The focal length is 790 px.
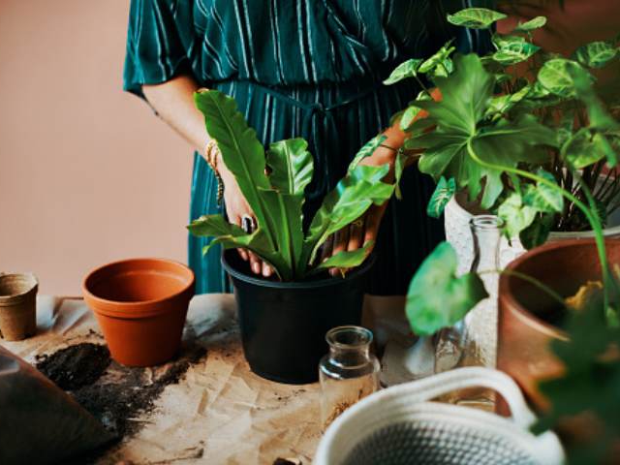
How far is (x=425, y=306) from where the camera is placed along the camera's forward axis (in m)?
0.67

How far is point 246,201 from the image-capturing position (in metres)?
1.24

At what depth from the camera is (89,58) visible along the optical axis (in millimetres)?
2495

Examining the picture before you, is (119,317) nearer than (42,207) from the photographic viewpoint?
Yes

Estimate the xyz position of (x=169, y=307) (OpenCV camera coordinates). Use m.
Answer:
(-0.21, 0.11, 1.18)

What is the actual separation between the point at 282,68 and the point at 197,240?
45 cm

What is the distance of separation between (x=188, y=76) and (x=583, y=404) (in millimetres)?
1380

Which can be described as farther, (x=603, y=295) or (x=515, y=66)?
(x=515, y=66)

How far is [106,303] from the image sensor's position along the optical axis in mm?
1169

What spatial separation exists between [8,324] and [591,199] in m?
0.93

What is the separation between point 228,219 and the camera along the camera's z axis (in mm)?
1478

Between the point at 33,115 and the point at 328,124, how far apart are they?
1398mm

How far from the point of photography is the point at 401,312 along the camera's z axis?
132 centimetres

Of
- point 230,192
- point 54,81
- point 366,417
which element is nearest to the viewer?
point 366,417

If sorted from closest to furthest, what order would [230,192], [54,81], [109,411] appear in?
1. [109,411]
2. [230,192]
3. [54,81]

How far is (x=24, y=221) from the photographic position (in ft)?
8.91

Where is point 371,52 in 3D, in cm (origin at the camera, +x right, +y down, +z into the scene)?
(11, -33, 145)

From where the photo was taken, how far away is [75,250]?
276 centimetres

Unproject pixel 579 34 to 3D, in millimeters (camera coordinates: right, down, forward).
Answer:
(135, -99, 391)

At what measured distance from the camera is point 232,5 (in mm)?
1441

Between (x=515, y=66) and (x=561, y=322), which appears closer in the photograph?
(x=561, y=322)

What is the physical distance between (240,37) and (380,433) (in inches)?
36.9

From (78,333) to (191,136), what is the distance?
446 mm
